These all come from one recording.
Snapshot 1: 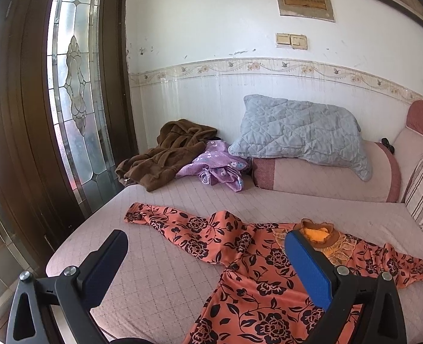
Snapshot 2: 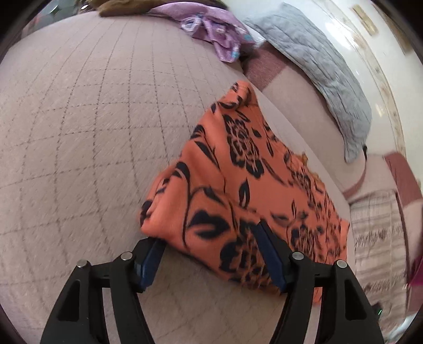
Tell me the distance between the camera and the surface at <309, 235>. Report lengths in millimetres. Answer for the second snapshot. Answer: 172
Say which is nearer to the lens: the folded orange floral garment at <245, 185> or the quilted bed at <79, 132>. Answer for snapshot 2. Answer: quilted bed
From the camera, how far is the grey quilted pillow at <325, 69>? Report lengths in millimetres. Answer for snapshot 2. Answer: 272
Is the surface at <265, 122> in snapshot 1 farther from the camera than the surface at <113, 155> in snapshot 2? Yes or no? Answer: yes
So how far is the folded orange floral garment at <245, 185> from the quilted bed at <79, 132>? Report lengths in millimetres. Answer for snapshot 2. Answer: 151
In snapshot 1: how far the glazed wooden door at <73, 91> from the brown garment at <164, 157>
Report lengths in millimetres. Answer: 611
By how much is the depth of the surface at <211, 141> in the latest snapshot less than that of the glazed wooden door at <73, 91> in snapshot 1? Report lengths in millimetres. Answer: 542
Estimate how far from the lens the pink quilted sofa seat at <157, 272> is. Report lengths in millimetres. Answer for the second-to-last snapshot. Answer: 365
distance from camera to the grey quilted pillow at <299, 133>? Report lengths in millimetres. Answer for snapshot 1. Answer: 628
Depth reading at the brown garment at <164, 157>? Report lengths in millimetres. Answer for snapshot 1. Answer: 780
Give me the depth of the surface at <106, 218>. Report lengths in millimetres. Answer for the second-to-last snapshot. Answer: 539
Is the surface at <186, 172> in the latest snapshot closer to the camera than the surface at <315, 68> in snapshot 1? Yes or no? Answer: yes
